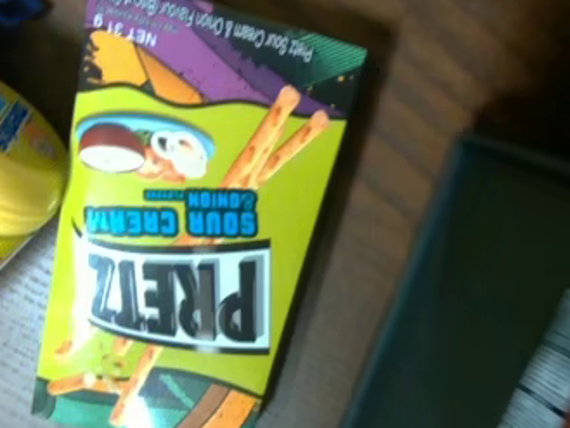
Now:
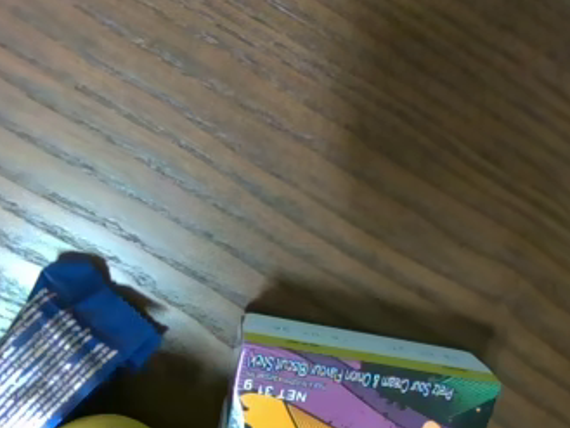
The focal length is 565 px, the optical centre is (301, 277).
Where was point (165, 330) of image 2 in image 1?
[51, 5]
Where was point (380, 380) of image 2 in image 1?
[233, 28]
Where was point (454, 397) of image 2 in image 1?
[314, 59]
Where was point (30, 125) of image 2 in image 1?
out of view
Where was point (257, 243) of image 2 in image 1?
out of view
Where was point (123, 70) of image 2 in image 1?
out of view
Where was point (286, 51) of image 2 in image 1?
out of view
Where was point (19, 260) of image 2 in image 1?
out of view
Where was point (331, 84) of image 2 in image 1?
out of view
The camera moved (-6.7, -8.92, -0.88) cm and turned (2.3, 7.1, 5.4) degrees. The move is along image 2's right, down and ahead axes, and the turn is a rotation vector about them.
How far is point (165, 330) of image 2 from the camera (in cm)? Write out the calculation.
Same point in image 1: (51, 5)
Lens distortion: small
With the camera's turn undone = (51, 5) rotated by (-2.3, -7.1, -5.4) degrees = (-58, 44)
Parallax in y = 44 - 330 = -286 px
Pixels from centre = 44 - 277 = -233 px
Depth = (focal length * move down - pixels from centre * move ahead) / parallax = (565 * (-8.92) - (-233) * (-0.88)) / (-286) = (-5039.8 - 205.04) / (-286) = -5244.84 / (-286) = 18.3 cm
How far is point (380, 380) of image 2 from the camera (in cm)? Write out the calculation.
Same point in image 1: (233, 28)
Lens distortion: small
With the camera's turn undone = (233, 28) rotated by (-2.3, -7.1, -5.4) degrees = (140, 60)
Parallax in y = 60 - 380 = -320 px
Pixels from centre = 60 - 277 = -217 px
Depth = (focal length * move down - pixels from centre * move ahead) / parallax = (565 * (-8.92) - (-217) * (-0.88)) / (-320) = (-5039.8 - 190.96) / (-320) = -5230.76 / (-320) = 16.3 cm
